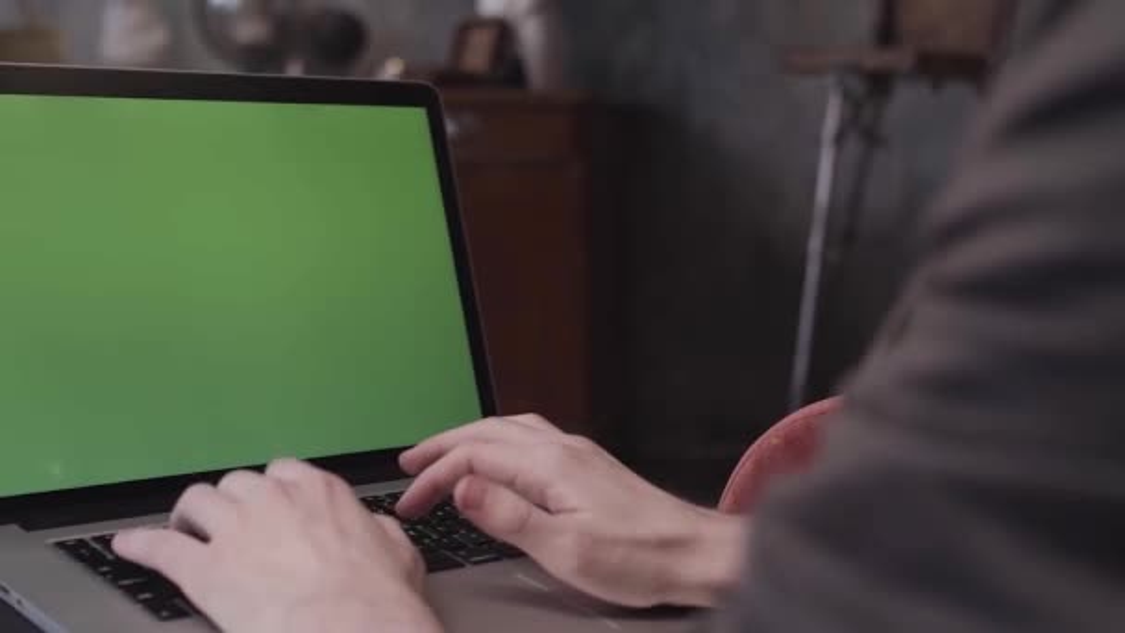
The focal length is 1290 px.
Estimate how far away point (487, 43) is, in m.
2.81
